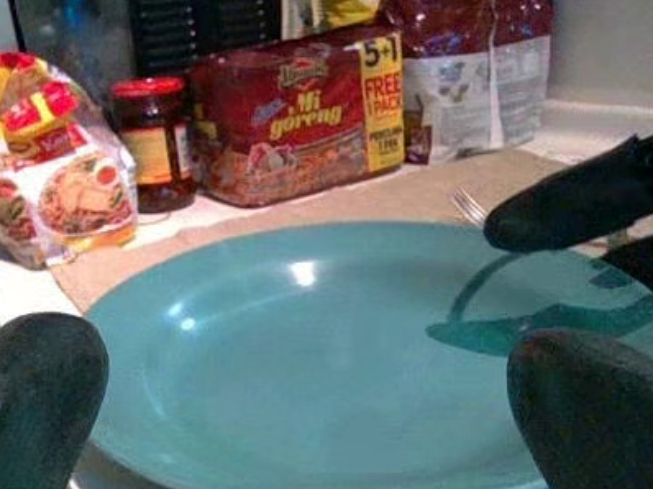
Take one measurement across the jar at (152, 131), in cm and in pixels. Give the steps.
Physical size ≈ 10.2 cm
Opposite edges: (147, 79), (160, 210)
Apparent size = √((160 - 147)² + (210 - 79)²) = 132 px
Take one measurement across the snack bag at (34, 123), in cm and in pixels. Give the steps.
Physical size ≈ 14.8 cm
Opposite edges: (12, 54), (76, 251)
Apparent size = √((76 - 12)² + (251 - 54)²) = 207 px
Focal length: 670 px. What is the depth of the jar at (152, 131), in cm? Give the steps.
Distance from the camera = focal length · physical size / apparent size = 670 · 10.2 / 132 = 51.8 cm
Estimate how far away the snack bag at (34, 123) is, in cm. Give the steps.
Distance from the camera = focal length · physical size / apparent size = 670 · 14.8 / 207 = 47.9 cm
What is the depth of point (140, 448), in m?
0.213
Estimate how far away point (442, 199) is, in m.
0.491
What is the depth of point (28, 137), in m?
0.434
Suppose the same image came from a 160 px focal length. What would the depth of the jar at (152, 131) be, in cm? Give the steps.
Distance from the camera = focal length · physical size / apparent size = 160 · 10.2 / 132 = 12.4 cm
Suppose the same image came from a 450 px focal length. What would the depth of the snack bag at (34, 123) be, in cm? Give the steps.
Distance from the camera = focal length · physical size / apparent size = 450 · 14.8 / 207 = 32.2 cm
